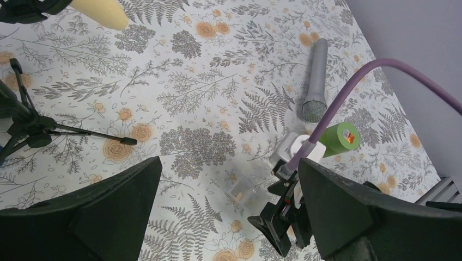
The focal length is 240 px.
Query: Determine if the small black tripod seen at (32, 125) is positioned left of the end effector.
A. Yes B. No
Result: A
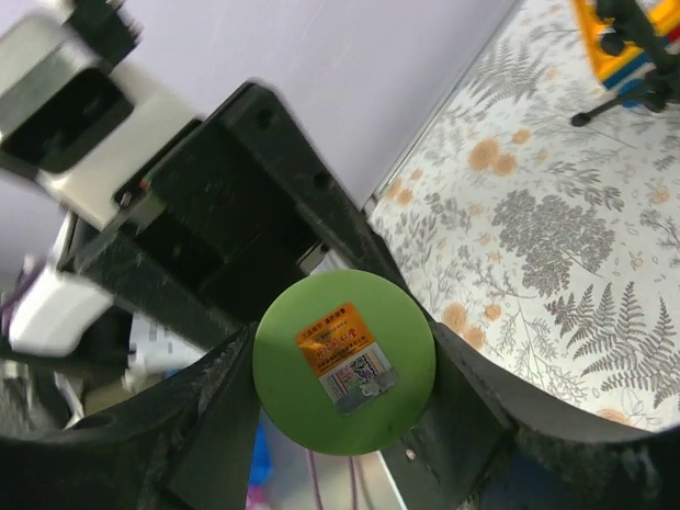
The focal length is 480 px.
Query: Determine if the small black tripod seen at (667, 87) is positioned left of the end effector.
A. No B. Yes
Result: A
